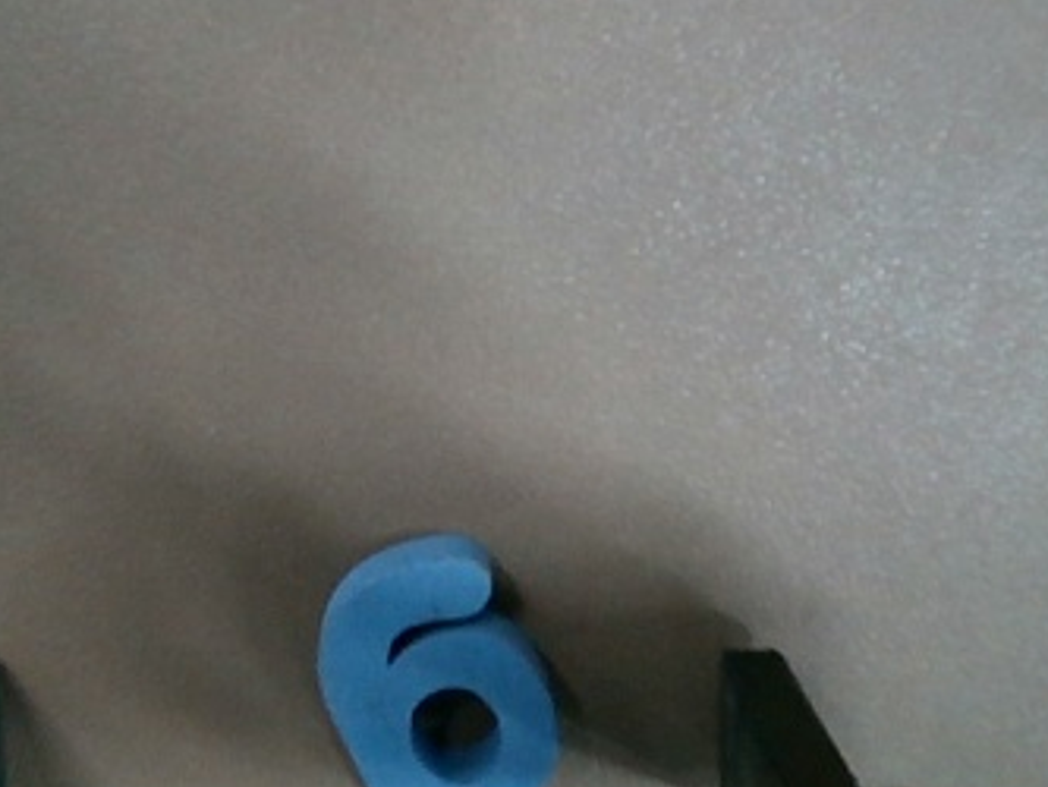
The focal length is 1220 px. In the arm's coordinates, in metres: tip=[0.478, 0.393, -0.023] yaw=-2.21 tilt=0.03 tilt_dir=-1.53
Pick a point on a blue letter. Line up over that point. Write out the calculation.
Blue letter: at (439, 697)
Going straight down, the gripper lands at: (365, 671)
Error right in the picture ≈ 0.009 m
Error up in the picture ≈ 0.007 m, ignoring height (the point only appears below the landing spot because of the viewpoint)
Picture right, in the arm's axes = (cos(yaw), sin(yaw)) = (cos(-2.21), sin(-2.21)) = (-0.597, -0.803)
Picture up, in the arm's axes = (-sin(yaw), cos(yaw)) = (0.803, -0.597)
Move = error right × picture right + error up × picture up = 0.009 × (-0.597, -0.803) + 0.007 × (0.803, -0.597) = (0.000, -0.011) m
New position = tip + move = (0.478, 0.393) + (0.000, -0.011) = (0.478, 0.382) m
Distance to move = √(0.000² + (-0.011)²) = 0.011 m
Lined up before the move (within 0.02 m)? 0.011 < 0.02, so yes
